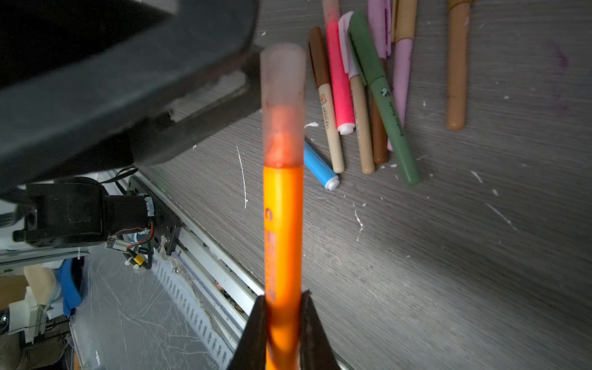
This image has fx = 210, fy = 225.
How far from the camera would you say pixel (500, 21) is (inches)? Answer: 5
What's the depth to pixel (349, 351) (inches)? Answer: 7
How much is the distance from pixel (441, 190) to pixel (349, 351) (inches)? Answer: 6
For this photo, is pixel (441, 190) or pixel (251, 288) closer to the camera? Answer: pixel (441, 190)
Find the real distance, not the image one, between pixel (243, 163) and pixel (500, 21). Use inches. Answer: 10
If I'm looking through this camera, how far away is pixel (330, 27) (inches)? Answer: 8
